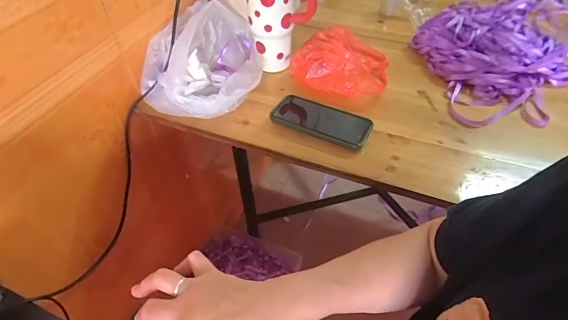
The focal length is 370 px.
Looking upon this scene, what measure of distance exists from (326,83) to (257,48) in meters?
0.150

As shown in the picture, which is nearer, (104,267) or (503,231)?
(503,231)

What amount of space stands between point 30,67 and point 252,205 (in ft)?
2.399

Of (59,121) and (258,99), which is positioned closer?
(59,121)

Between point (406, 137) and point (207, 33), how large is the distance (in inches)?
16.69

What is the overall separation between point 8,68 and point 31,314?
0.299 meters

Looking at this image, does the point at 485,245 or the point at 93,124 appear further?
the point at 93,124

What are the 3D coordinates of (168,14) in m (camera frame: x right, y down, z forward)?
(-0.233, -0.293, 0.745)

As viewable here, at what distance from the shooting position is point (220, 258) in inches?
44.43

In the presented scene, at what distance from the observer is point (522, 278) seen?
0.875 ft

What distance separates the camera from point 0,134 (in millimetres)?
485

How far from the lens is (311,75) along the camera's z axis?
26.50 inches

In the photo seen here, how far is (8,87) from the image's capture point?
47.5 centimetres

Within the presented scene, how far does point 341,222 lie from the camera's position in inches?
55.09

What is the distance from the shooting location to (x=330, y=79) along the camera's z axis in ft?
2.201

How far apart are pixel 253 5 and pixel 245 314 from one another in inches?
20.16

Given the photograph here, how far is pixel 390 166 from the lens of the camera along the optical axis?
0.562m

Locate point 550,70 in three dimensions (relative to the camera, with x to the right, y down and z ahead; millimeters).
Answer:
(498, -168, 682)

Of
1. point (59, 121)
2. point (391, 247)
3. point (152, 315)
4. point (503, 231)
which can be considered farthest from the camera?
point (59, 121)

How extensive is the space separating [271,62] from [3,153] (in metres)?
0.452

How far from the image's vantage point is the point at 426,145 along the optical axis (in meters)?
0.589

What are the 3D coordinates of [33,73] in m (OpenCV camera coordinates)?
(-0.340, -0.118, 0.505)

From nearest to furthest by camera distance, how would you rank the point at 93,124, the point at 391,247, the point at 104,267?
1. the point at 391,247
2. the point at 93,124
3. the point at 104,267
